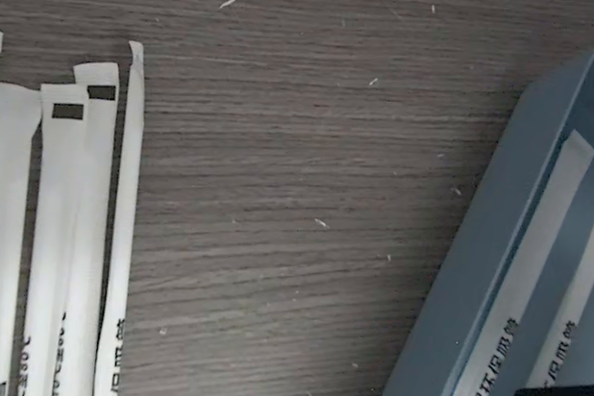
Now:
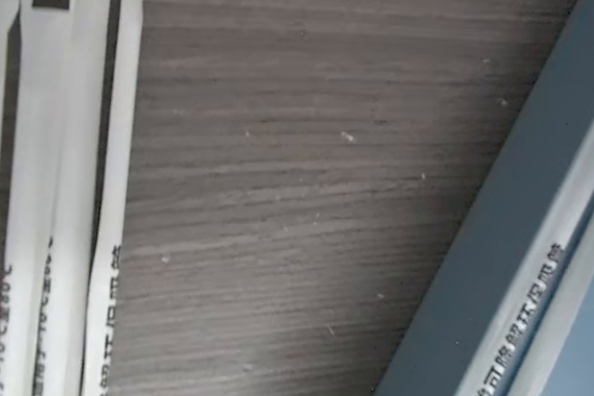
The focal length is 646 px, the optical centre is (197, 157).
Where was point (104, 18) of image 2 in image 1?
[111, 126]
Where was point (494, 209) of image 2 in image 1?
[452, 284]
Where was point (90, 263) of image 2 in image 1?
[98, 335]
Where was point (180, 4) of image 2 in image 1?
[175, 112]
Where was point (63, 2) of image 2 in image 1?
[78, 112]
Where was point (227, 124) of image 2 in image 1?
[216, 213]
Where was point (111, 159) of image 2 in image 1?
[116, 243]
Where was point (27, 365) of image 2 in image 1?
out of view
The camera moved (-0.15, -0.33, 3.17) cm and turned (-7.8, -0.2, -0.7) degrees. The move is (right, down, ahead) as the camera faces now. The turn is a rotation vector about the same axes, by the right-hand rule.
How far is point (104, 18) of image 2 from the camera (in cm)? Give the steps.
In image 1: (111, 126)
Lens distortion: small, but non-square pixels can throw off triangulation
Depth ≈ 17.7 cm
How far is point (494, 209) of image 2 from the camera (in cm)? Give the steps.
In image 1: (452, 284)
Lens distortion: small, but non-square pixels can throw off triangulation
Depth ≈ 20.5 cm
